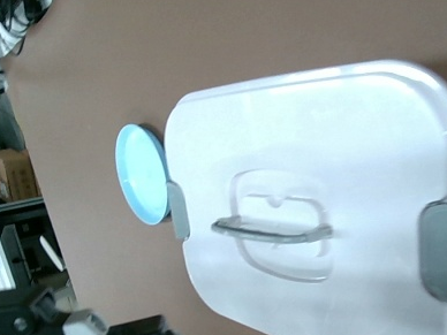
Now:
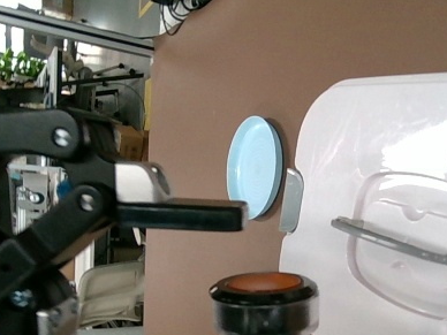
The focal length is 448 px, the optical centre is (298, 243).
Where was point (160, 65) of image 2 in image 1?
[17, 87]
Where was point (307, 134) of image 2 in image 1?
[171, 149]
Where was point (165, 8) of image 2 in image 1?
out of view
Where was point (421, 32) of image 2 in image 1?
[250, 20]
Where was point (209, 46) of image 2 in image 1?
[60, 60]
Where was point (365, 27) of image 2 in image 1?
[201, 21]
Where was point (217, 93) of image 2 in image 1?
[85, 107]
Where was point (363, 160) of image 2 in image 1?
[224, 164]
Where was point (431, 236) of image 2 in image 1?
[293, 217]
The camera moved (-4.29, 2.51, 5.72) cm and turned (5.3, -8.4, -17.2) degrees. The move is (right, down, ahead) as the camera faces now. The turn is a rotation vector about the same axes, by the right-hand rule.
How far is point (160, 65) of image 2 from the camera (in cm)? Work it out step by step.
Same point in image 1: (17, 87)
Lens distortion: too large to triangulate
Estimated depth ≈ 129.9 cm
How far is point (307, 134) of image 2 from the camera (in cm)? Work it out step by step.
Same point in image 1: (171, 149)
Lens distortion: small
With the camera's turn undone = (171, 149) rotated by (-5.3, 8.4, 17.2) degrees = (266, 171)
Parallax in x = 266 − 307 = -41 px
Pixels from centre = 266 − 298 = -32 px
Depth = (focal length × move right − pixels from centre × move ahead) ÷ parallax = (448 × (-4.29) − (-32) × 5.72) ÷ (-41) = (-1921.92 − (-183.04)) ÷ (-41) = -1738.88 ÷ (-41) = 42.4 cm
